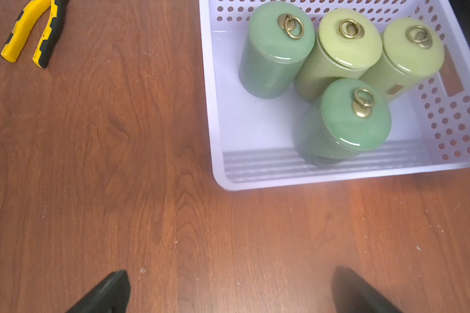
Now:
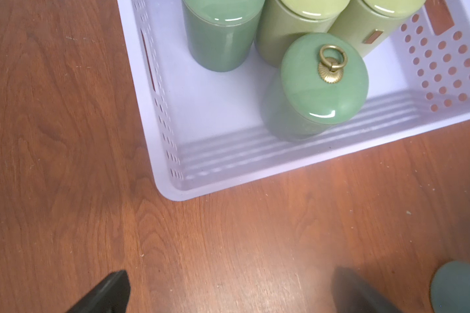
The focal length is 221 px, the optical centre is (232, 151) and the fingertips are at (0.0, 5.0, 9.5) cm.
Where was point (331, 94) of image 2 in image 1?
[361, 127]
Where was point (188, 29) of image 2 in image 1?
[243, 62]
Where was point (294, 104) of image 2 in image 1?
[329, 129]
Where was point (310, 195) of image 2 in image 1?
[329, 215]
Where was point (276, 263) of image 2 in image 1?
[294, 272]
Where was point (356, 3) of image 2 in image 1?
[384, 61]
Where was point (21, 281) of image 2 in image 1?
[69, 245]
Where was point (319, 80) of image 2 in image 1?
[352, 114]
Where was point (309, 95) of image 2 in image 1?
[343, 125]
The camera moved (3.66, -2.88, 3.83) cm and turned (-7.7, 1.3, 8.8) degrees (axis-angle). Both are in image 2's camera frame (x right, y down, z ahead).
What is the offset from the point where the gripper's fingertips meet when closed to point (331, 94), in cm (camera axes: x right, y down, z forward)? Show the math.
Same point in image 1: (361, 127)
Lens distortion: small
With the camera's turn undone = (361, 127) rotated by (7.7, -1.3, -8.8) degrees = (351, 77)
Shift in x = 351 - 331 = 20 px
Pixels from centre = 351 - 232 = 119 px
Depth = (focal length * move right - pixels from centre * move ahead) / shift = (221 * 3.66 - 119 * 3.83) / 20 = (808.86 - 455.77) / 20 = 353.09 / 20 = 17.7 cm
Right of the camera ~ 7.9 cm
Down from the camera ~ -4.3 cm
From the fingertips = (right, down, depth) - fingertips = (7.9, -4.3, 17.7) - (0.0, 5.0, 9.5) = (7.9, -9.3, 8.2) cm
Is that point where the fingertips would close? no
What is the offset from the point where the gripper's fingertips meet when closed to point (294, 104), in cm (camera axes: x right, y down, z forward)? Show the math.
Same point in image 1: (329, 129)
Lens distortion: small
With the camera's turn undone = (329, 129) rotated by (7.7, -1.3, -8.8) degrees = (319, 84)
Shift in x = 319 - 294 = 25 px
Pixels from centre = 319 - 232 = 87 px
Depth = (focal length * move right - pixels from centre * move ahead) / shift = (221 * 3.66 - 87 * 3.83) / 25 = (808.86 - 333.21) / 25 = 475.65 / 25 = 19.0 cm
Right of the camera ~ 5.3 cm
Down from the camera ~ -3.8 cm
From the fingertips = (right, down, depth) - fingertips = (5.3, -3.8, 19.0) - (0.0, 5.0, 9.5) = (5.3, -8.8, 9.5) cm
Is that point where the fingertips would close? no
